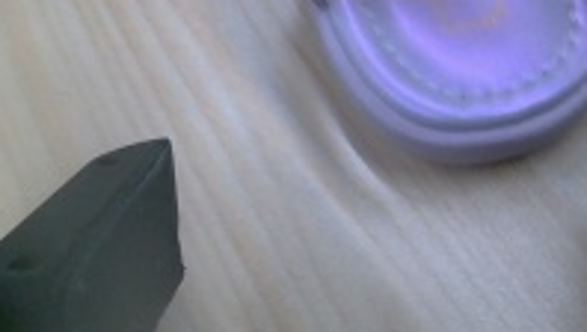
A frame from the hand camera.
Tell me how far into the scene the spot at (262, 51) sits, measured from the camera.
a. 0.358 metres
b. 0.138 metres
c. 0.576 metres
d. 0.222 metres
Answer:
b. 0.138 metres
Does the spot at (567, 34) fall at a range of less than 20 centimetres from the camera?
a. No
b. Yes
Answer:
b. Yes
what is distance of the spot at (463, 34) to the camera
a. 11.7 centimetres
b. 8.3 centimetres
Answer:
a. 11.7 centimetres
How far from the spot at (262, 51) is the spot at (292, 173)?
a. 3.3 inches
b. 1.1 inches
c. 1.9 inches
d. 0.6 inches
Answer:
b. 1.1 inches
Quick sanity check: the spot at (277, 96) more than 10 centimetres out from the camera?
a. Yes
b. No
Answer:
a. Yes
